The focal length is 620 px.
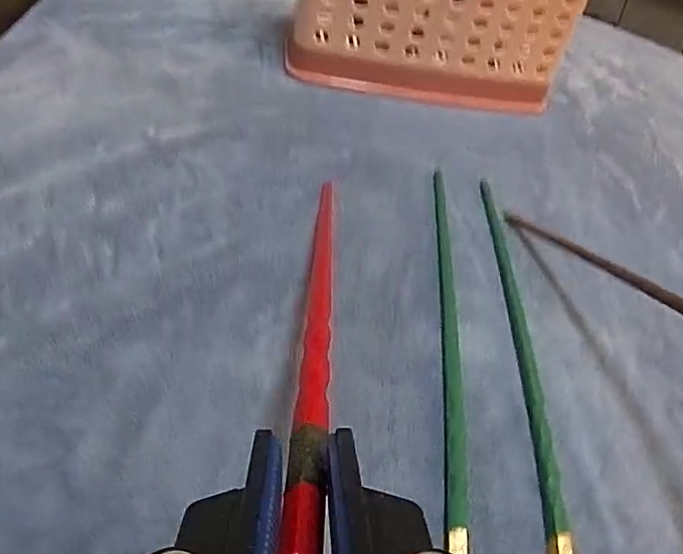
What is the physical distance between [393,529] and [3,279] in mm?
222

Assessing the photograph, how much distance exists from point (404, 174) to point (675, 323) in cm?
17.1

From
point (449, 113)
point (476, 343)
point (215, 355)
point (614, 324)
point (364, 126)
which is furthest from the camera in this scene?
point (449, 113)

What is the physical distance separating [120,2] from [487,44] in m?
0.28

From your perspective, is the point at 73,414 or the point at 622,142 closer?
the point at 73,414

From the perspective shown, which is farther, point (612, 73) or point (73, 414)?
point (612, 73)

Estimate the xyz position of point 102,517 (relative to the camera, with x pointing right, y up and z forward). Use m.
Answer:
(-0.080, -0.081, 0.187)

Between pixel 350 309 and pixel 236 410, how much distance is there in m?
0.07

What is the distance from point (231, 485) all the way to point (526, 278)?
0.18 meters

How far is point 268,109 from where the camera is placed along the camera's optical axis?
35.3cm

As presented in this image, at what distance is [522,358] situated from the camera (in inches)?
10.38

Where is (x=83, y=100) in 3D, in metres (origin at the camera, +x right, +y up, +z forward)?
(-0.151, 0.106, 0.333)

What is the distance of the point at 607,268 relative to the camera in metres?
0.32

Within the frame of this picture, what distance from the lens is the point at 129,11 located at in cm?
41.6

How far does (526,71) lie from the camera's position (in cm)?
39.0

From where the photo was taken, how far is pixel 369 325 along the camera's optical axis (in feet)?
0.86

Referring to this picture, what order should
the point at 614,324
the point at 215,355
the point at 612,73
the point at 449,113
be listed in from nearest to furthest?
1. the point at 215,355
2. the point at 614,324
3. the point at 449,113
4. the point at 612,73

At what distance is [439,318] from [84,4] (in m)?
0.36

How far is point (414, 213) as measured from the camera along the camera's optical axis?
0.32 metres

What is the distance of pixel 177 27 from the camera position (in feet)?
1.33

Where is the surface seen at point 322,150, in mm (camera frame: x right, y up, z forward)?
(-10, 70, 336)

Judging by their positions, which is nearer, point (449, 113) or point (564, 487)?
point (564, 487)

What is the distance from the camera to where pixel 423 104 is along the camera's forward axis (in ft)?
1.28
